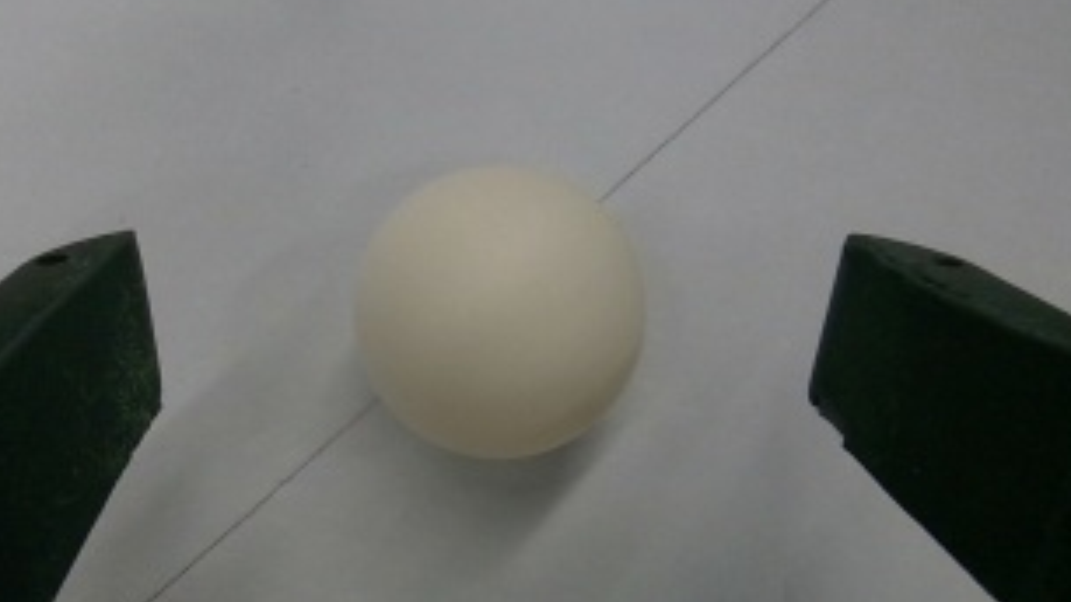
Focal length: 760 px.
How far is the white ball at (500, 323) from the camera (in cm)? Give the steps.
True span ≈ 3.6 cm
Edge pixels: (500, 169), (500, 456)
Span in pixels = 456 - 169 = 287 px
Depth = focal length · true span / span in pixels = 760 · 3.6 / 287 = 9.5 cm
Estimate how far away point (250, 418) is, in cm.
11.7
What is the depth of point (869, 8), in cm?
15.5
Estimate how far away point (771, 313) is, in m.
0.131
